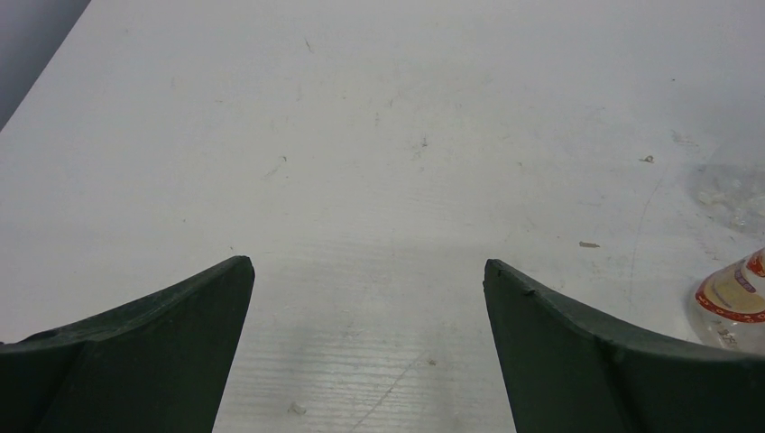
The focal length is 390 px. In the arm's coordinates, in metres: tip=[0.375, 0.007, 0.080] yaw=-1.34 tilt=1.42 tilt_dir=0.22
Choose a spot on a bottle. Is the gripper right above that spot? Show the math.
Bottle: pixel (726, 311)
Spot straight below the gripper: (363, 320)
Error right in the image ≈ 0.187 m
Error up in the image ≈ 0.001 m
Image right, in the arm's axes = (cos(yaw), sin(yaw)) = (cos(-1.34), sin(-1.34)) = (0.229, -0.973)
Image up, in the arm's axes = (-sin(yaw), cos(yaw)) = (0.973, 0.229)
Move = error right × image right + error up × image up = 0.187 × (0.229, -0.973) + 0.001 × (0.973, 0.229) = (0.044, -0.182) m
Target = tip + move = (0.375, 0.007) + (0.044, -0.182) = (0.419, -0.175) m
Length of the move = √(0.044² + (-0.182)²) = 0.187 m
Lined up (within 0.02 m)? 0.187 ≥ 0.02, so no
